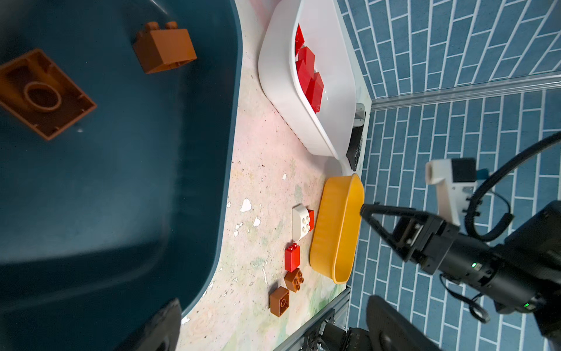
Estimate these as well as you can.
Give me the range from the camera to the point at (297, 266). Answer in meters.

Roughly 0.385 m from the viewpoint.

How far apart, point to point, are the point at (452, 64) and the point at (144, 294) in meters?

I'd say 0.907 m.

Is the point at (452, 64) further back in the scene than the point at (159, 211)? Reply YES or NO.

YES

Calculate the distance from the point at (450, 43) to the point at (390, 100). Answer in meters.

Looks like 0.278 m.

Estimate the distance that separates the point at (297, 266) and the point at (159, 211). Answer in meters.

Close to 0.282 m.

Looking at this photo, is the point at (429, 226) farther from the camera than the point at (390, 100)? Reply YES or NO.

NO

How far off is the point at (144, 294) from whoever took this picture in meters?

That's 0.155 m.

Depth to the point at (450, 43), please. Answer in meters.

Looks like 0.539 m.

